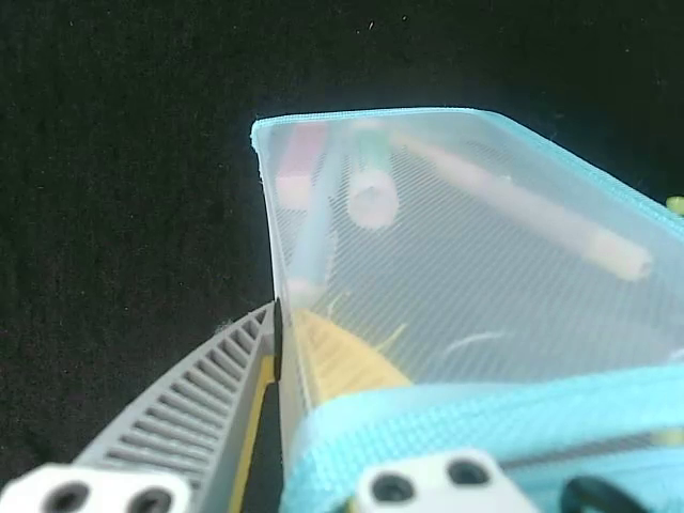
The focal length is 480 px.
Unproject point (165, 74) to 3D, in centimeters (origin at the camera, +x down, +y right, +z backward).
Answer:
(-8.1, -7.6, -22.5)

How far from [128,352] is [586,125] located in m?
0.25

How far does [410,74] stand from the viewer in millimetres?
233

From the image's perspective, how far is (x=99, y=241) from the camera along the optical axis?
23.3 cm

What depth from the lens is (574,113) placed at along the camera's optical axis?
9.48 inches

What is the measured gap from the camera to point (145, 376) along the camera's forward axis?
0.795 ft

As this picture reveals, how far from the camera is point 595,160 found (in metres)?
0.24

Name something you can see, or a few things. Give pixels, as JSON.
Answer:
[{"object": "pouch", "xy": [460, 268]}]

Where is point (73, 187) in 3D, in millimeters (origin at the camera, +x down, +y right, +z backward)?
(-29, -121, -229)

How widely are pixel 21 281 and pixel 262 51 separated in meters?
0.16

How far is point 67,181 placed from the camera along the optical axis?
22.9 centimetres

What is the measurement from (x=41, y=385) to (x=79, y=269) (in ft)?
0.20

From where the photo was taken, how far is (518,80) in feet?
0.78

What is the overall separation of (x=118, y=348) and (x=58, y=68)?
13.4 centimetres

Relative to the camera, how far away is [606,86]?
240 mm
